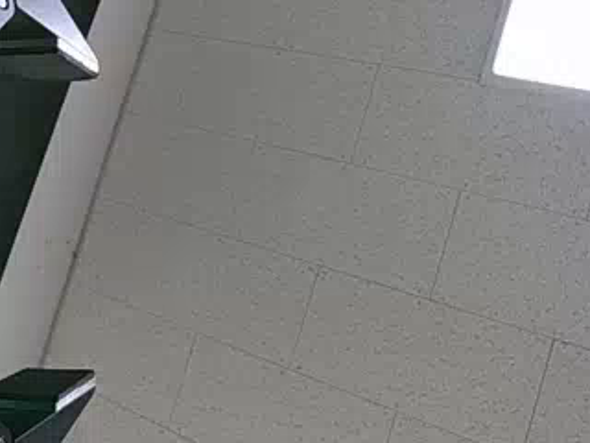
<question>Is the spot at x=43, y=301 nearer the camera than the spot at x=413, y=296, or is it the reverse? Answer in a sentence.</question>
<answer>The spot at x=413, y=296 is nearer.</answer>
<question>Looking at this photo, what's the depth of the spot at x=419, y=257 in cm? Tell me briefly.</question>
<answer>105.1cm, roughly.</answer>
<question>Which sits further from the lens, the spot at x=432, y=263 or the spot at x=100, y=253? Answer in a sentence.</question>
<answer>That's the spot at x=100, y=253.</answer>
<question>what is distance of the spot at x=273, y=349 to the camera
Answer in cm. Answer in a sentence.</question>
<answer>The depth is 110.9cm.</answer>
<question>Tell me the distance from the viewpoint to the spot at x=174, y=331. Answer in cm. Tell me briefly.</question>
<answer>Roughly 118.3cm.</answer>
